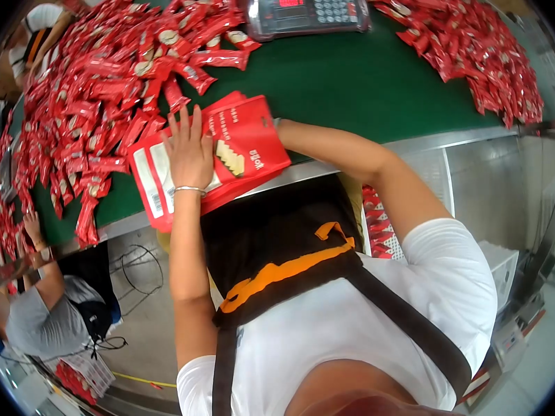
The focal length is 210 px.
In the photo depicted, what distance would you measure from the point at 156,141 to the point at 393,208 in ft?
1.537

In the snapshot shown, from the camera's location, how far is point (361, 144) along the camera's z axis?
323 mm

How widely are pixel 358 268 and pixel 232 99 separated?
39.1cm

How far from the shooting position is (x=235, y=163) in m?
0.375

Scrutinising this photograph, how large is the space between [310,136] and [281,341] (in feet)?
1.007

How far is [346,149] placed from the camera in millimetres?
329

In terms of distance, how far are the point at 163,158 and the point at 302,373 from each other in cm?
45.3

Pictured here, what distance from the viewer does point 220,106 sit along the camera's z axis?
390 mm

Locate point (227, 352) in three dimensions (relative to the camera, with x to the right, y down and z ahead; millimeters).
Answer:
(-62, 179, 215)

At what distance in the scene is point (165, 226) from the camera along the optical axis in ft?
1.375

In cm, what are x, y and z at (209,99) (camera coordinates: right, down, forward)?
(-15.1, -24.3, 41.6)

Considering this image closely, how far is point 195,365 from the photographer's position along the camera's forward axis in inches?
8.81

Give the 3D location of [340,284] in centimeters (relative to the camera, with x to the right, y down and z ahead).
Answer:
(7.1, 8.7, 22.3)

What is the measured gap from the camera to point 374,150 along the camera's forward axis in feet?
1.037

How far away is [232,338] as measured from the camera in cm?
22.9

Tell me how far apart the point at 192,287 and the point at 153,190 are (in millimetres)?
232

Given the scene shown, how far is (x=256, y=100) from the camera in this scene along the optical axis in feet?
1.092

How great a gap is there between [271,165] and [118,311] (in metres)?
1.009
